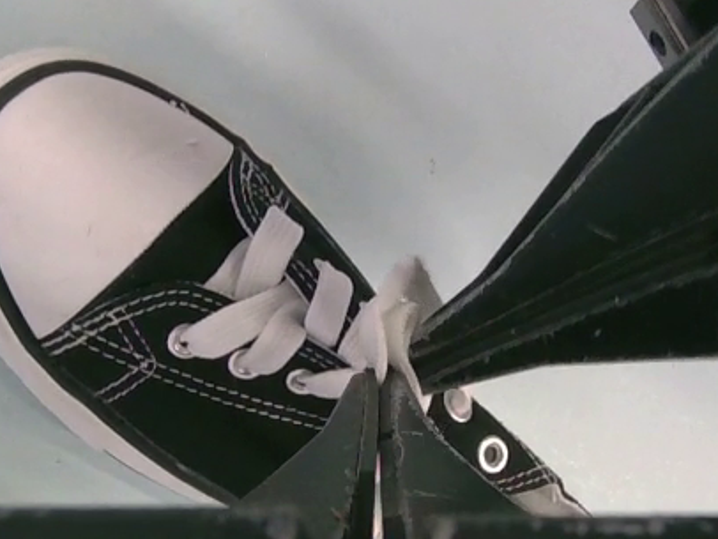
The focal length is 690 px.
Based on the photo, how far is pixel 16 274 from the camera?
0.16 meters

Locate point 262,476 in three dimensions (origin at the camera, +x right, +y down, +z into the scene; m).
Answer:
(-0.027, 0.058, 0.192)

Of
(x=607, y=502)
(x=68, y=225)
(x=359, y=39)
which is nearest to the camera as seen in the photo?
(x=68, y=225)

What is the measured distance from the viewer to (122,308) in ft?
0.55

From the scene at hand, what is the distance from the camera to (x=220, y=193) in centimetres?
17.8

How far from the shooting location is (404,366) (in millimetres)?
143

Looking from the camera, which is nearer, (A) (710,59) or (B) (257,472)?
(A) (710,59)

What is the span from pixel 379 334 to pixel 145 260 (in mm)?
66

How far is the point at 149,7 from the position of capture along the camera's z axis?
0.723 ft

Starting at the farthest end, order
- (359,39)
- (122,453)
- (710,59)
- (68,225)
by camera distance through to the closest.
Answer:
(359,39)
(122,453)
(68,225)
(710,59)

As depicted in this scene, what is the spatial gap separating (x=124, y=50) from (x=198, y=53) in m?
0.02

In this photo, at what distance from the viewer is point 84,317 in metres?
0.17

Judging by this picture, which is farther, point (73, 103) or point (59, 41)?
point (59, 41)

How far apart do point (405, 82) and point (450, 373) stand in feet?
0.49

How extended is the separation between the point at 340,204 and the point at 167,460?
104 millimetres

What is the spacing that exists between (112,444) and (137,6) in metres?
0.13

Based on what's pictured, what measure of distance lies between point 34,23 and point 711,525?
22.1cm

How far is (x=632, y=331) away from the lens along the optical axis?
0.369 ft

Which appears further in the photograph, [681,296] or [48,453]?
[48,453]

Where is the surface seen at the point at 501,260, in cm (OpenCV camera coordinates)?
(3.0, -0.2, 14.5)

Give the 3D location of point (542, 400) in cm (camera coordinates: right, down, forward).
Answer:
(7.4, 5.3, 27.4)

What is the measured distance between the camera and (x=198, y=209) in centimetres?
17.5

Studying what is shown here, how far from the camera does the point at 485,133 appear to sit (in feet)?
0.90
